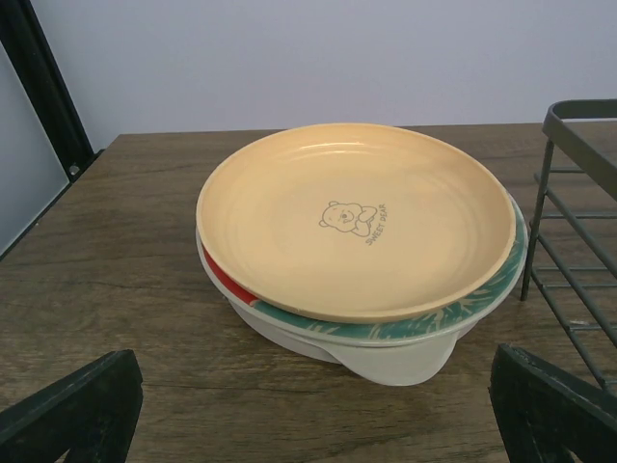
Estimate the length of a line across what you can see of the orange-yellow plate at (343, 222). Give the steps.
True size ≈ 18.7 cm
Edge pixels: (197, 223), (515, 223)
Size in pixels = 515 - 197 = 318 px
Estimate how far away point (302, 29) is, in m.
0.400
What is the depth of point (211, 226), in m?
0.236
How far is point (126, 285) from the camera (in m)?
0.264
